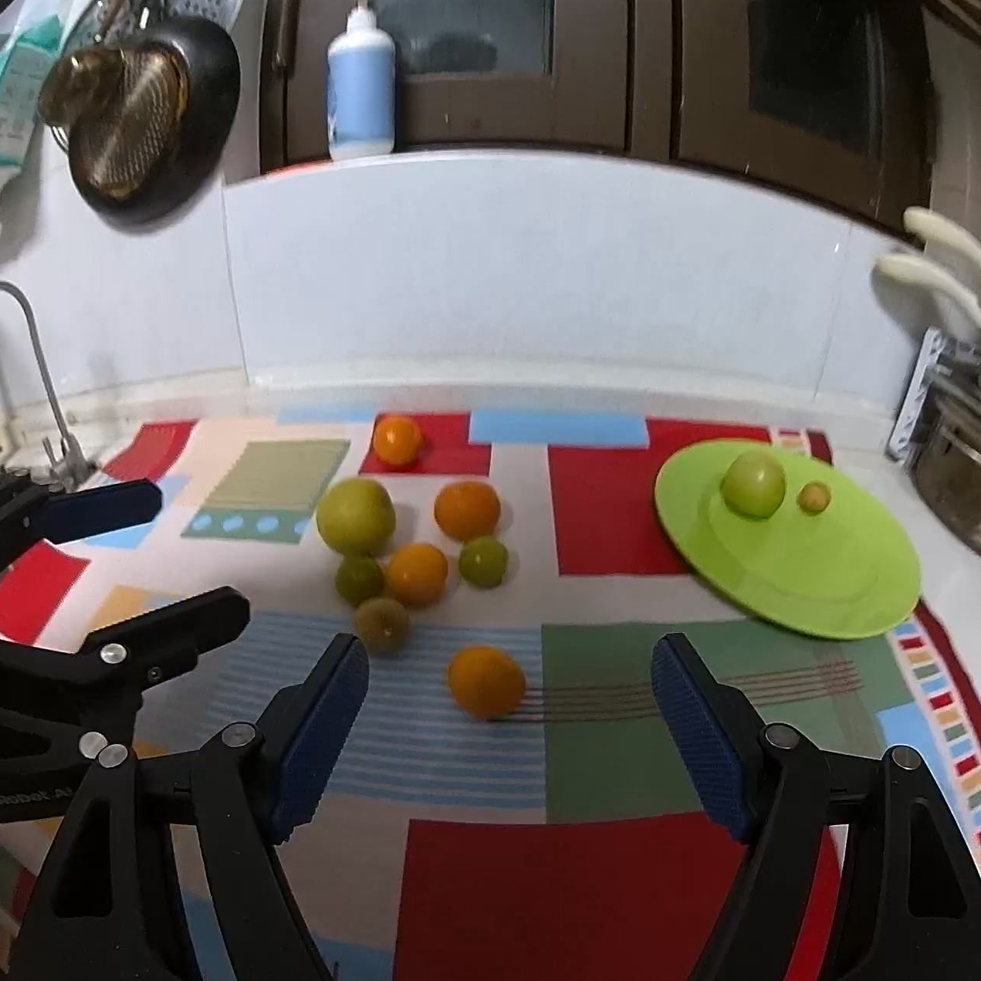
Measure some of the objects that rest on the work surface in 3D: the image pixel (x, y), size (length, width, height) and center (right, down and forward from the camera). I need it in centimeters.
- orange fruit: [485, 681]; [3.3, 2.7, 2.7]; [-0.3, 8.8, 20.0] cm
- small green fruit: [483, 561]; [2.4, 1.7, 2.3]; [-0.4, 4.4, 26.7] cm

